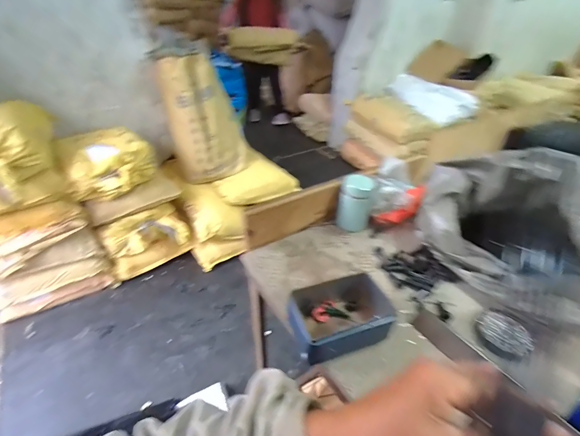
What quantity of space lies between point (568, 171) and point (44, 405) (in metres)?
1.775

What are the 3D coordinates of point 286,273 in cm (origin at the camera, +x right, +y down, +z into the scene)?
(-0.6, 10.8, 61.0)

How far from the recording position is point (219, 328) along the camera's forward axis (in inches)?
59.90

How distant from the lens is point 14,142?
1242 mm

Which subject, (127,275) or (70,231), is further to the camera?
(127,275)

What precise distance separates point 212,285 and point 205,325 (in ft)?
0.789

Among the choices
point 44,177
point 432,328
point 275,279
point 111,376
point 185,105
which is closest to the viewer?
point 432,328

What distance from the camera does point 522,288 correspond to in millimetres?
528

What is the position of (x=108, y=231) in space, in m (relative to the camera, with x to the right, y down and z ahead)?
(-0.938, 0.071, 1.625)

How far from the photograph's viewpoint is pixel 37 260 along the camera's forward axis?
4.812ft

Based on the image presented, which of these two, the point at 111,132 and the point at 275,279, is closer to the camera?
the point at 275,279

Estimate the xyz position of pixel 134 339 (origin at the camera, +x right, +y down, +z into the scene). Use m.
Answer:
(-0.736, 0.575, 1.482)

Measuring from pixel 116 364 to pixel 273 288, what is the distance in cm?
109.6

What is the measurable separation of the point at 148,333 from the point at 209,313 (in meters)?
0.290

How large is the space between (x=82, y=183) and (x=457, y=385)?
1675mm

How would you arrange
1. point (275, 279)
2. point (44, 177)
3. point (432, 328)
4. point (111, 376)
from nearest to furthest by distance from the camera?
point (432, 328)
point (275, 279)
point (111, 376)
point (44, 177)

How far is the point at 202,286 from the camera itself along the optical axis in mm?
1701

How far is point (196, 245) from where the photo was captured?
1822mm

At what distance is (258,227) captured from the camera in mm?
646

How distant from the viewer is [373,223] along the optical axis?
72.8 centimetres

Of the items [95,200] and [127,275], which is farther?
[127,275]

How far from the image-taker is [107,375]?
127.5 cm

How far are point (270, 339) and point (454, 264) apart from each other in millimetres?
1068
